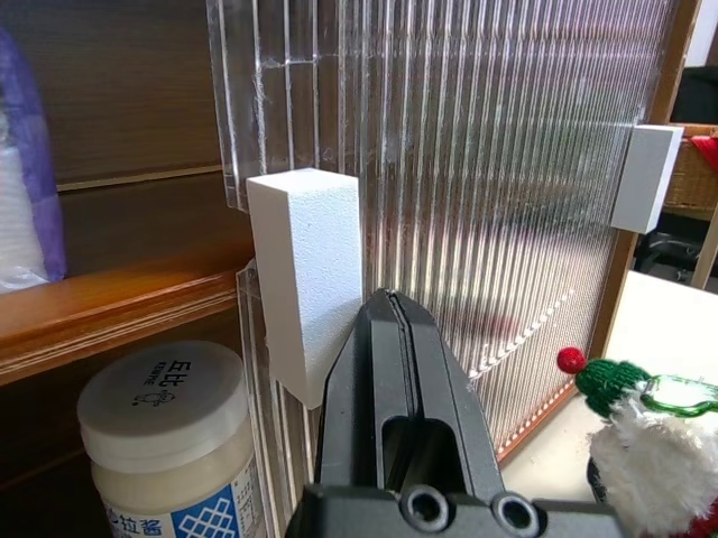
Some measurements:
Out of the spot at column 414, row 54 and the spot at column 572, row 248, the one further from the camera is the spot at column 572, row 248.
The distance from the camera to the spot at column 603, row 262 comes out to 27cm.
Seen from the camera, the spot at column 331, row 351 lies at a depth of 10cm.
The spot at column 302, row 391 appears at a camera distance of 10cm.
Between the spot at column 620, row 133 and the spot at column 251, row 120, the greater distance from the camera belongs to the spot at column 620, row 133.
